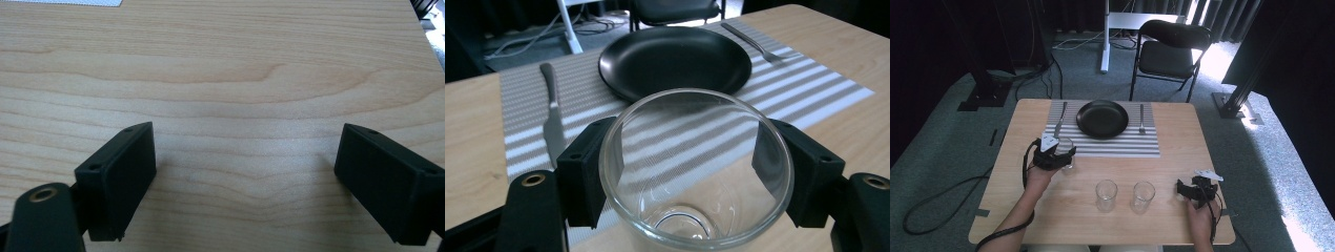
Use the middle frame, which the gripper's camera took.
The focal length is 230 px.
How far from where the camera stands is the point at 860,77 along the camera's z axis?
338mm

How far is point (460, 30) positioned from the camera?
119.9 cm

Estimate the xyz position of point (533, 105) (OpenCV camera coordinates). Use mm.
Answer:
(-170, -26, 290)

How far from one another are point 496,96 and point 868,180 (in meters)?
0.377

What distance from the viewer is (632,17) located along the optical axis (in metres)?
0.995

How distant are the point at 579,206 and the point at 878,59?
1.647 feet

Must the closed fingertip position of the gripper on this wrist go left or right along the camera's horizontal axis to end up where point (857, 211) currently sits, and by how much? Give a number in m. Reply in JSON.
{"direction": "right", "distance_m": 0.038}

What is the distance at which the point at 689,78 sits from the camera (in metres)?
0.318

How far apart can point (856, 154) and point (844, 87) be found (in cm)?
12.5

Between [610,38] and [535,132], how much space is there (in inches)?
63.09

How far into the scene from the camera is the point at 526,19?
1.699m

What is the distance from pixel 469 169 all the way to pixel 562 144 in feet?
0.296

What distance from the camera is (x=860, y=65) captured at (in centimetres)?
36.0

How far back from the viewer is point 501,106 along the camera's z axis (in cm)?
28.9

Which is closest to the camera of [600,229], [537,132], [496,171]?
[600,229]

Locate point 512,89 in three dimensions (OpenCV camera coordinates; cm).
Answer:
(-21.3, -5.0, 31.3)

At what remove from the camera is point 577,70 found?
13.54 inches

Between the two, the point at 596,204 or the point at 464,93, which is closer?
the point at 596,204

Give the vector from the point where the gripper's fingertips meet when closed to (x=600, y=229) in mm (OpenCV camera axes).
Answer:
(-65, 79, 75)

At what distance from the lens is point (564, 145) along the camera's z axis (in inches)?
9.56

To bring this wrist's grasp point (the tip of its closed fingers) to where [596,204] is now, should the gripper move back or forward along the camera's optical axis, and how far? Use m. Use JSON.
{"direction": "back", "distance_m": 0.035}

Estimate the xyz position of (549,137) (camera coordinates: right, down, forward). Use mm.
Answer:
(-130, 13, 251)

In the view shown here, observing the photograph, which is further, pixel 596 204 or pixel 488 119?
pixel 488 119

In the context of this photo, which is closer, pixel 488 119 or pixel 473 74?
pixel 488 119

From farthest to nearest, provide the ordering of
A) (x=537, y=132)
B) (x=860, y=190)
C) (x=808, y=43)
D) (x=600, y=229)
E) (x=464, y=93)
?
(x=808, y=43), (x=464, y=93), (x=537, y=132), (x=600, y=229), (x=860, y=190)

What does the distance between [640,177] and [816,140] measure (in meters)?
0.225

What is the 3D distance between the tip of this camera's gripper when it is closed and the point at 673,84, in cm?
20.7
